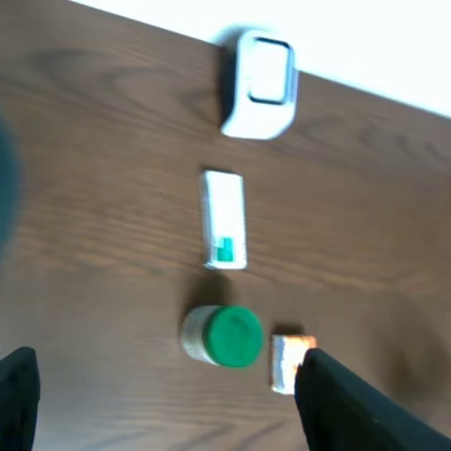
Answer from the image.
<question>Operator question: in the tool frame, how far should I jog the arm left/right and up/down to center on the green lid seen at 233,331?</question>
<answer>7.3 centimetres right / 22.2 centimetres down</answer>
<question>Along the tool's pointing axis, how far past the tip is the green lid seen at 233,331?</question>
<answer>27.3 centimetres</answer>
